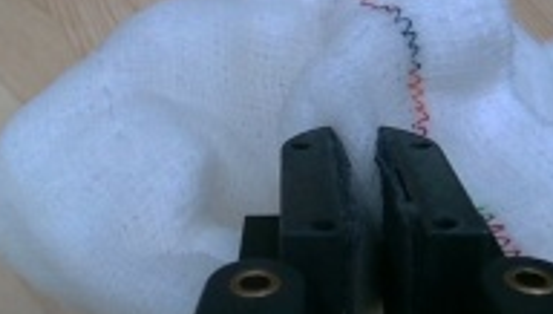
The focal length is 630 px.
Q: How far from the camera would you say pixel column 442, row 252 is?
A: 7.4 centimeters
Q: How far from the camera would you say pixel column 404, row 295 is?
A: 8.0 centimeters
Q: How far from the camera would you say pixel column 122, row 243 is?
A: 10.4 centimeters
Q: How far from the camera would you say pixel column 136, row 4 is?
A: 18.6 centimeters
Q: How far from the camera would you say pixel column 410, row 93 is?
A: 11.9 centimeters
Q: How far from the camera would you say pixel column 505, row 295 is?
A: 6.6 centimeters
